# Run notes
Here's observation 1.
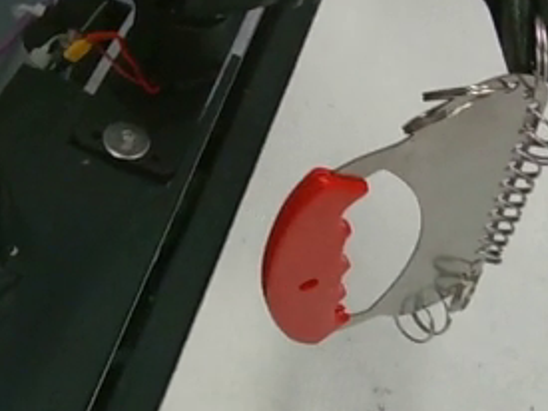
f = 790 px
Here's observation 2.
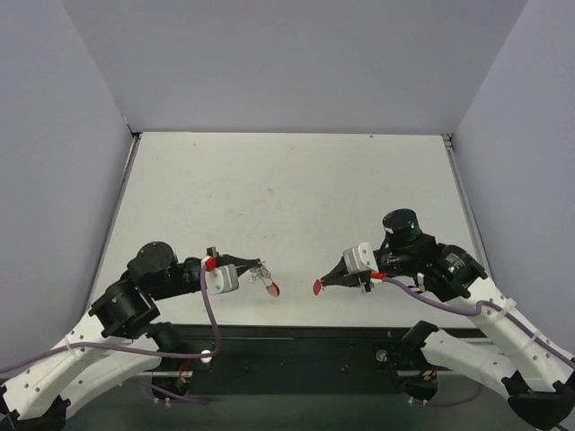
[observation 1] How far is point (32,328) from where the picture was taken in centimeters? 42.6 centimetres
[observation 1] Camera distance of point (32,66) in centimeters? 52.9 centimetres
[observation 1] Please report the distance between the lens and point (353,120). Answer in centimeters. 60.2 centimetres
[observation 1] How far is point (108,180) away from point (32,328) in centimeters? 11.2 centimetres
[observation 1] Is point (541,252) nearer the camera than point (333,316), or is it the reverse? point (333,316)
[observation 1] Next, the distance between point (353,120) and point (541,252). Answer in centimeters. 16.8 centimetres
